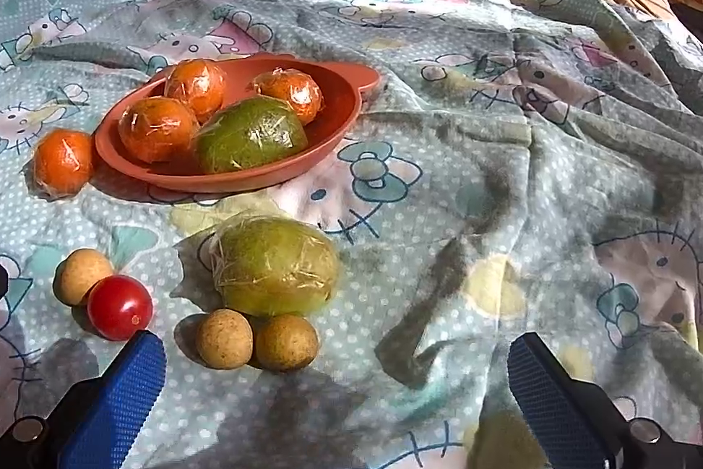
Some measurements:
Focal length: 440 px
**To line the wrapped green fruit at [251, 134] up horizontally with the red tomato at [118, 308] in the image, which way should it not slide, right or left?**
right

**Would the right arm have the shorter reach to the red tomato at [118, 308], if arms stood at the photo's left and right edges?**
no

